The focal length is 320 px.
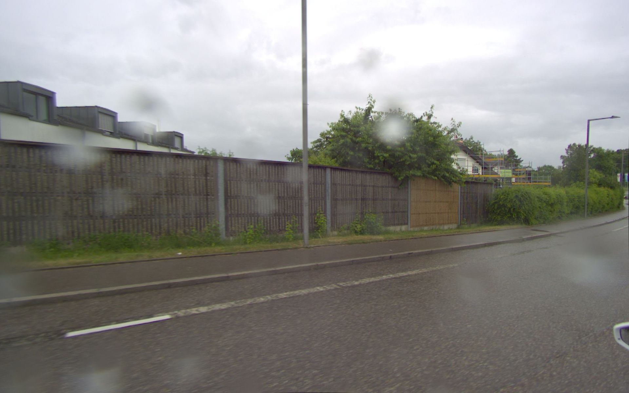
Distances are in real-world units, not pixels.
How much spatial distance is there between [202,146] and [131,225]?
108 inches

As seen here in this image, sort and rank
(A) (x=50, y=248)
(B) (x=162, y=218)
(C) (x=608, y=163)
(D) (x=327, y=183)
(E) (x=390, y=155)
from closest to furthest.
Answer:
(A) (x=50, y=248), (B) (x=162, y=218), (D) (x=327, y=183), (E) (x=390, y=155), (C) (x=608, y=163)

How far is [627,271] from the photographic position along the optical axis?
7.19m

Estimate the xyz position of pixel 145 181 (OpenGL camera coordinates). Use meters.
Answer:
(-4.29, 0.42, -8.10)

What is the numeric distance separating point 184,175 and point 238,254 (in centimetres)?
268

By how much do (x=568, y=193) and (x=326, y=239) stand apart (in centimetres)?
2616

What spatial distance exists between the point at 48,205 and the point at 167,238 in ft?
8.33

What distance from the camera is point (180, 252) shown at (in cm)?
724

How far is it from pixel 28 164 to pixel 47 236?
1.55m

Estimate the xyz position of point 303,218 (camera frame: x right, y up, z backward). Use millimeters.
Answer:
(-375, -525, -8838)

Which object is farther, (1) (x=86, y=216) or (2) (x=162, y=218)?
(2) (x=162, y=218)

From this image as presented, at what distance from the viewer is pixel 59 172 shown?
282 inches

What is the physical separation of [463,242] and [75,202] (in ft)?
36.0

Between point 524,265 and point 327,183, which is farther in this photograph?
point 327,183

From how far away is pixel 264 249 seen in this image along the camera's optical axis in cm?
812

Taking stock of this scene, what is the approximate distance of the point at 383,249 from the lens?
8.74 m

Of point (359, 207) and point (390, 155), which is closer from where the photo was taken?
point (359, 207)

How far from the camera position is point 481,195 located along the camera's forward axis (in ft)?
65.9

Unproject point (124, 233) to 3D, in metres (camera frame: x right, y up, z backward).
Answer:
(-4.66, -0.81, -7.82)

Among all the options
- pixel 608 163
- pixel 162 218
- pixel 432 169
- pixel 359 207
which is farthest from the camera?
pixel 608 163

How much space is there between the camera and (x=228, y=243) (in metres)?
8.60

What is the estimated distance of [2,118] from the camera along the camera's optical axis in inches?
542

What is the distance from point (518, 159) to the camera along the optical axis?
58.3 metres
